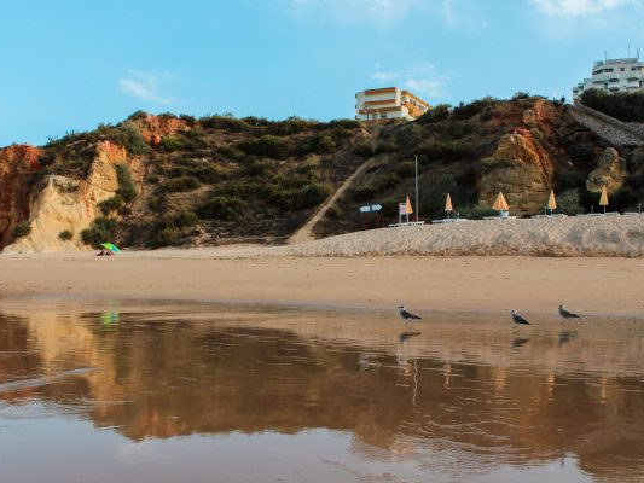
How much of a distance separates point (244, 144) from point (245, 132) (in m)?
3.52

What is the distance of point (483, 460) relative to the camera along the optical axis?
12.3 ft

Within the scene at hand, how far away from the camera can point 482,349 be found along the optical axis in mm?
7741

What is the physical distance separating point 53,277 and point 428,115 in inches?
1300

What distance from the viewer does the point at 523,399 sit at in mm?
5246

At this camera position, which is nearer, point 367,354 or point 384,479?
point 384,479

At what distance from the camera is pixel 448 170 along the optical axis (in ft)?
122

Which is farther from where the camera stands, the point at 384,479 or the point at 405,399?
the point at 405,399

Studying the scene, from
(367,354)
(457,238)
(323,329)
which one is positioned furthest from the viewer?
(457,238)

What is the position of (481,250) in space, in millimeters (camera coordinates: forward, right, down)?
(19411, 4992, 283)

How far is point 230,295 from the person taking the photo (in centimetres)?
1474

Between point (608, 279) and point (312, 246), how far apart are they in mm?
12539

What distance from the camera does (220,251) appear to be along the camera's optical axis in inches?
1074

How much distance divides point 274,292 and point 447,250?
760cm

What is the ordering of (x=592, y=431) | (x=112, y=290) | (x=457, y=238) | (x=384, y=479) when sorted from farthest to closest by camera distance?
(x=457, y=238), (x=112, y=290), (x=592, y=431), (x=384, y=479)

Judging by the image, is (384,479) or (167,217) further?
(167,217)

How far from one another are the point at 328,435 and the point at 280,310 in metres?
8.02

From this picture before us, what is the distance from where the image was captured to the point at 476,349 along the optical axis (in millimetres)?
7727

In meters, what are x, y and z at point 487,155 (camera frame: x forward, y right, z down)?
(36.14, 9.65, -5.03)

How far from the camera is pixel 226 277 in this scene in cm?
1777

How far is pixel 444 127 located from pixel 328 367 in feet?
125

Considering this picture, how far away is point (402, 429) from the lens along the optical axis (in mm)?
4404

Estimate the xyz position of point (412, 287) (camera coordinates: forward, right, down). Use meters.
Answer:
(14.32, 2.09, 1.07)
